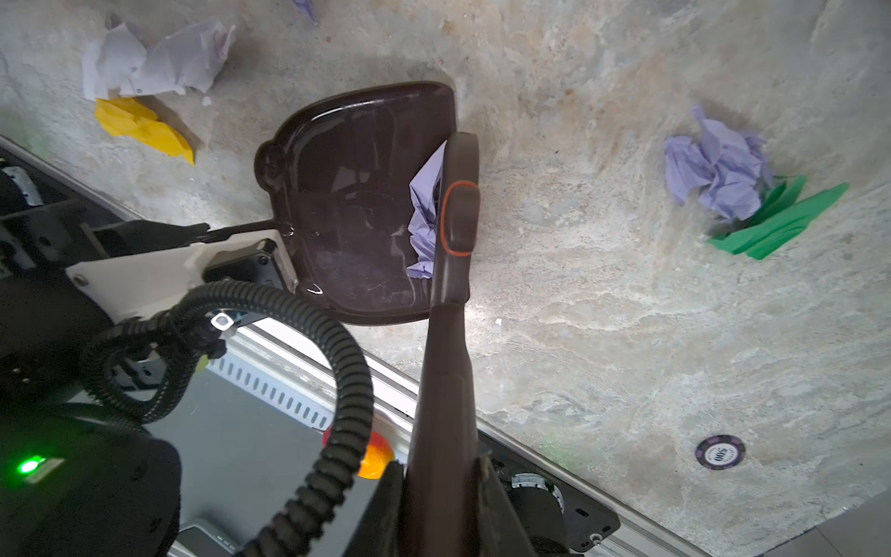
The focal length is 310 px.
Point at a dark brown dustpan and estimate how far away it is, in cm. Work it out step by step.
Position in the image: (356, 193)
Opposite edges: (258, 183), (411, 205)
Apparent span = sqrt((411 - 258)**2 + (205 - 183)**2) = 155 px
Real span ~ 11.0 cm
Distance = focal length * real span / apparent span = 310 * 11.0 / 155 = 22.0 cm
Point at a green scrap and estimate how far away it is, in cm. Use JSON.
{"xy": [781, 222], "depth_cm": 20.4}
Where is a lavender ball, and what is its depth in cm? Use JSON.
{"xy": [718, 168], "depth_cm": 20.6}
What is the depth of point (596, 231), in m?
0.247
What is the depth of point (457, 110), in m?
0.231
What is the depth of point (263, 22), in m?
0.230
